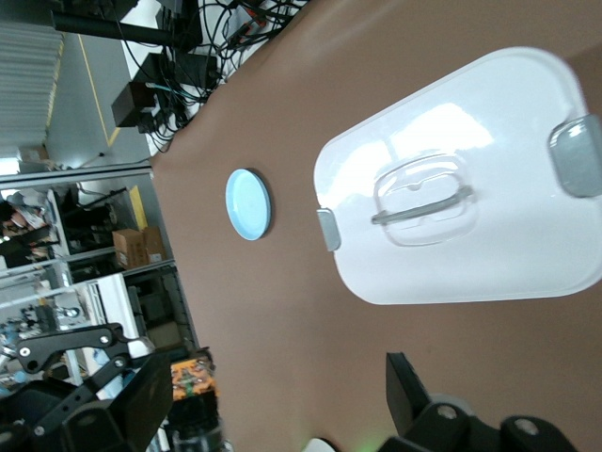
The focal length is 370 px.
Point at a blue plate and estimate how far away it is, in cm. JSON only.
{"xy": [247, 198], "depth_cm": 94.5}
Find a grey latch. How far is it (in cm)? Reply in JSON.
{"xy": [576, 141], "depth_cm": 30.0}
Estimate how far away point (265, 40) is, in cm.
79.0
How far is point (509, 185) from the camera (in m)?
0.35
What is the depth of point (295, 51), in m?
0.73
